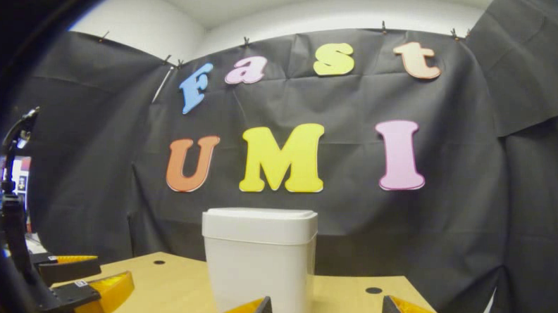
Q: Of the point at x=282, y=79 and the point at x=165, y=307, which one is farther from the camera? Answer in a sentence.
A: The point at x=282, y=79 is the more distant one.
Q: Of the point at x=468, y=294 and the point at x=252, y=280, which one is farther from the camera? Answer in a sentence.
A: The point at x=468, y=294 is the more distant one.
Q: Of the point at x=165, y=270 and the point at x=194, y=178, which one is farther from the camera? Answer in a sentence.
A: The point at x=194, y=178 is the more distant one.
